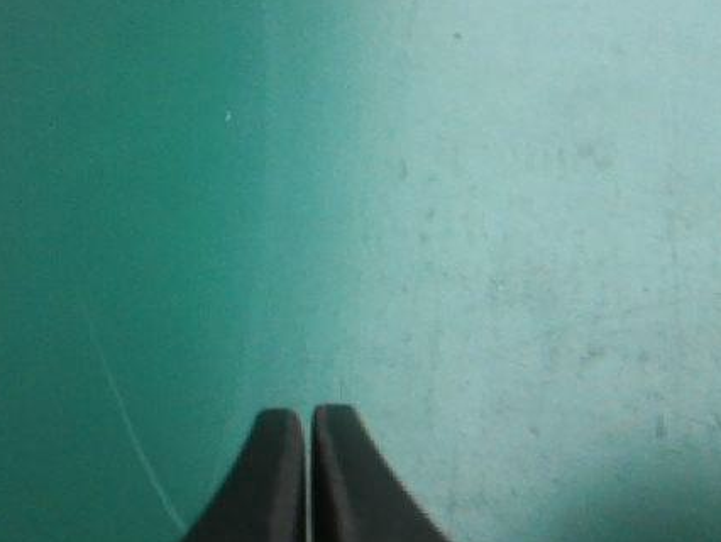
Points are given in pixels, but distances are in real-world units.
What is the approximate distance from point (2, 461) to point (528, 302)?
0.602 feet

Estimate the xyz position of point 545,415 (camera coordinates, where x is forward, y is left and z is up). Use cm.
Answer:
(28.9, -6.2, -4.9)

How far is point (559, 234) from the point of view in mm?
308

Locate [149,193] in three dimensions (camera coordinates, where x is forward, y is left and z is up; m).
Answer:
(0.295, 0.075, 0.028)

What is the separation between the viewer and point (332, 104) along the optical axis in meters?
0.31

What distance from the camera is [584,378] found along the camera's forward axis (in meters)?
0.29

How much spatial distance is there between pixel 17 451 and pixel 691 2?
30.3 centimetres

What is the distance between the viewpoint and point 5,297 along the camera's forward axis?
278 millimetres

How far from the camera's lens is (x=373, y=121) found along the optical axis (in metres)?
0.31

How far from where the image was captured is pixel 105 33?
31.4 centimetres

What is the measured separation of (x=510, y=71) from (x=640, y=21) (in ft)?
0.19

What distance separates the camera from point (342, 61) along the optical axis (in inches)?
12.59

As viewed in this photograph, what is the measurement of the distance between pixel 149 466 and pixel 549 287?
0.491 feet

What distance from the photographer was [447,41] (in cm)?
32.8

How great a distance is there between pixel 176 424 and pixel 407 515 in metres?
0.20

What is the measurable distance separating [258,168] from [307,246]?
3.5 cm

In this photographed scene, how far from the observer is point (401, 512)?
0.290 feet

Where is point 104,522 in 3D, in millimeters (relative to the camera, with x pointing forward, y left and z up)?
(261, 80, -79)
